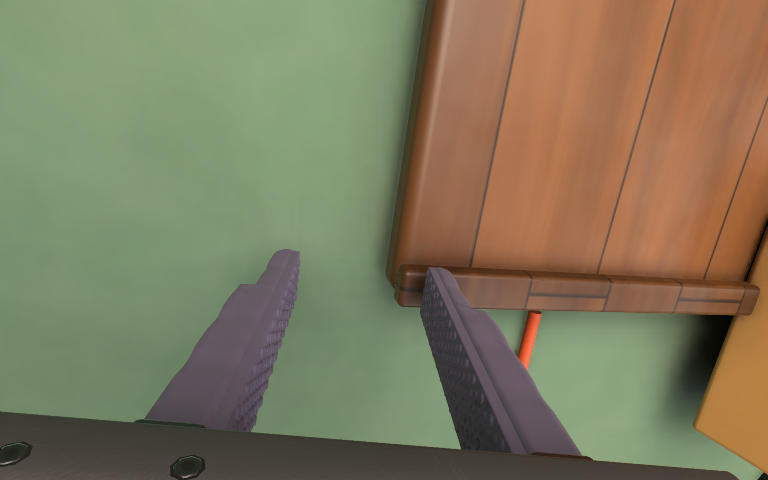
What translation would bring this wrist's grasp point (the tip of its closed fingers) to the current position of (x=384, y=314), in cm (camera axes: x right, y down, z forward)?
(1.1, 2.3, 4.9)

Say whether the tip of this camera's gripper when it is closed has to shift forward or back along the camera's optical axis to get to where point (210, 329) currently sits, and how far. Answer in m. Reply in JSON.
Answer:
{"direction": "back", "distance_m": 0.084}

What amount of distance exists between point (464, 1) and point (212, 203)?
14.7cm

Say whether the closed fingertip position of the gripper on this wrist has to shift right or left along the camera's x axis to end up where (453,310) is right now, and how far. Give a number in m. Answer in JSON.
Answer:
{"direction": "right", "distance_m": 0.036}

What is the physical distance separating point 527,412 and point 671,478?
0.110ft

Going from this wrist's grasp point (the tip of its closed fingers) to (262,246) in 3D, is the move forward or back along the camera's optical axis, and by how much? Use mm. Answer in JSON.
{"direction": "forward", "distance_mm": 20}

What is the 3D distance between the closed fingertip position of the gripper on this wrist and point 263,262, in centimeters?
5.7

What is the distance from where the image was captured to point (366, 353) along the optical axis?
0.261 metres

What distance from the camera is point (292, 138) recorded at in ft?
0.707

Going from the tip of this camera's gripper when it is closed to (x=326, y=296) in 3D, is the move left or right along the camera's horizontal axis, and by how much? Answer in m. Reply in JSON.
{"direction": "left", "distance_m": 0.021}

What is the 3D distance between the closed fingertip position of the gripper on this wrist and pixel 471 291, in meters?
0.057

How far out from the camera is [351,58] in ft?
0.694

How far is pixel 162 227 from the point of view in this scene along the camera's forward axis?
8.38 inches

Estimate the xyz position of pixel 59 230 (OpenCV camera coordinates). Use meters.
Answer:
(-0.147, -0.004, 0.202)

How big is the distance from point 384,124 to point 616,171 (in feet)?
0.414

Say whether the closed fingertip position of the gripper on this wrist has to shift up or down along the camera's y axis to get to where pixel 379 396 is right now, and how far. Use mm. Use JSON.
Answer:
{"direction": "down", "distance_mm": 76}

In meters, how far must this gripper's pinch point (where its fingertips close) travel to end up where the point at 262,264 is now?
0.058

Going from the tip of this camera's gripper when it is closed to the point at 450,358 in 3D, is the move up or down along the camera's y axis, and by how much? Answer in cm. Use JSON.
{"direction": "down", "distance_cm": 1.9}

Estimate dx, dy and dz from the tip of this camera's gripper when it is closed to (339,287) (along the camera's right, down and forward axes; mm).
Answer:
(-14, 6, 37)

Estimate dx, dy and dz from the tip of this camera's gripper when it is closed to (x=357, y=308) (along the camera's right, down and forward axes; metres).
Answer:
(-0.005, 0.019, 0.044)
